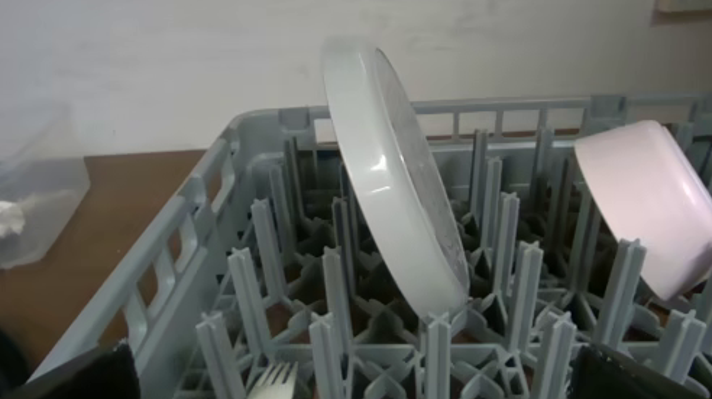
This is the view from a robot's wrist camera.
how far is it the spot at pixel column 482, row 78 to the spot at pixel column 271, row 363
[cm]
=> Approx. 44.4 cm
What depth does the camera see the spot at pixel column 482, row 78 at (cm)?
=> Approx. 59.0 cm
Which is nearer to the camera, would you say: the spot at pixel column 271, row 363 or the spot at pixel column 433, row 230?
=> The spot at pixel column 433, row 230
